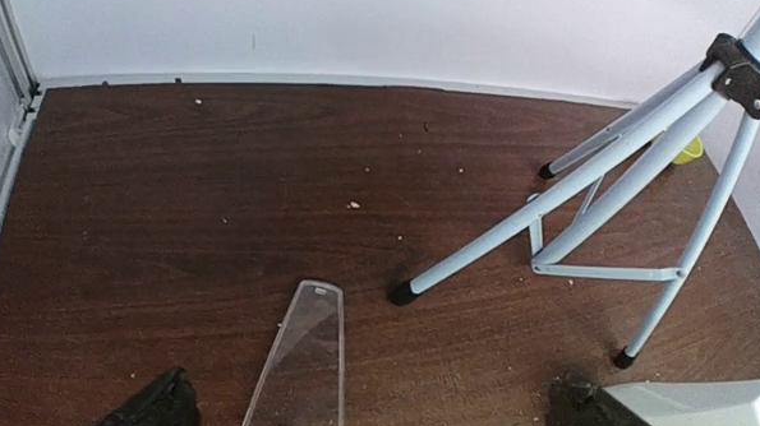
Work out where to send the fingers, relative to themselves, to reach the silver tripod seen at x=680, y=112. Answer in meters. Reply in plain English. My fingers reach the silver tripod seen at x=680, y=112 once I move 0.185 meters to the right, 0.035 meters up and 0.148 meters forward.
